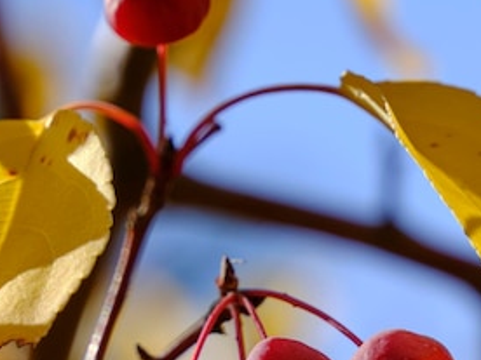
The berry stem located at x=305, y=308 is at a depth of 238 mm.
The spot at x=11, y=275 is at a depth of 216 mm.
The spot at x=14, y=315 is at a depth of 213 mm.
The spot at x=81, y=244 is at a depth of 210 mm.
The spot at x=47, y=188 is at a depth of 220 mm.
